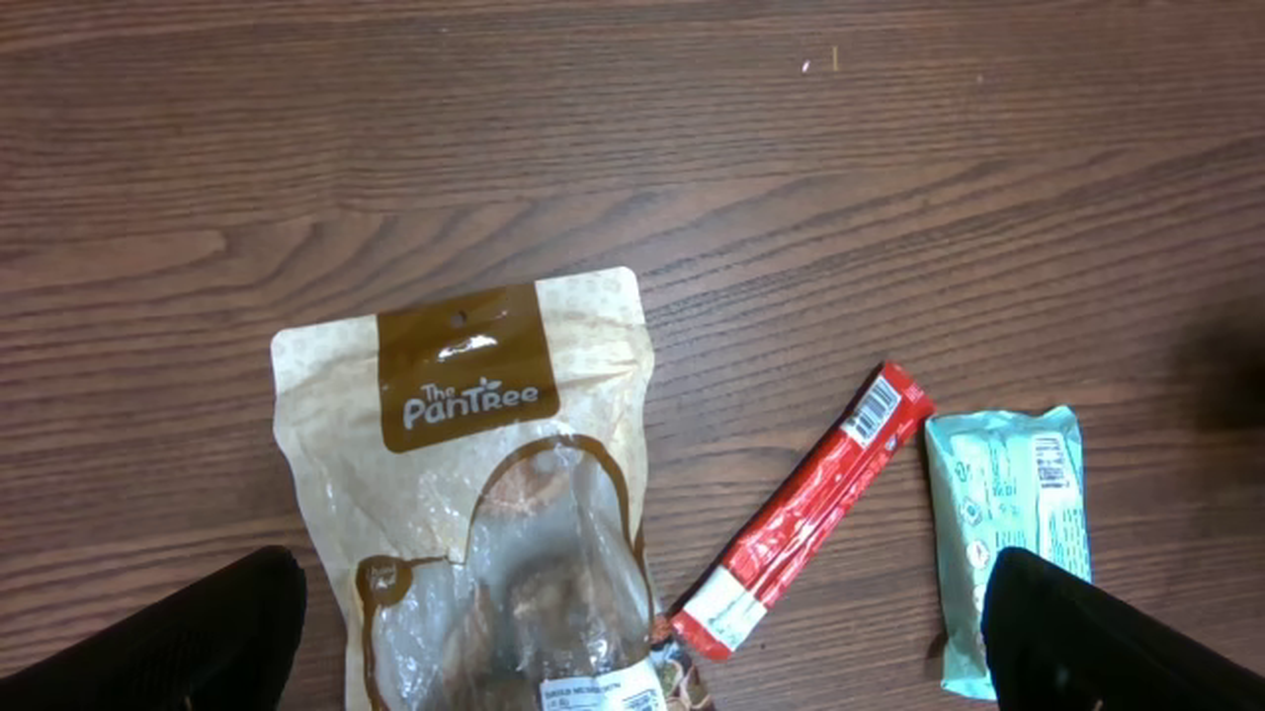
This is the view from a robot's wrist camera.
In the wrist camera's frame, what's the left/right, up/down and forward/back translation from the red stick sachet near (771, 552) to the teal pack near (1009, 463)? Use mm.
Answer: Right by 113 mm / up by 38 mm / forward by 10 mm.
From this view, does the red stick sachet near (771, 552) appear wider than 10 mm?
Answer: Yep.
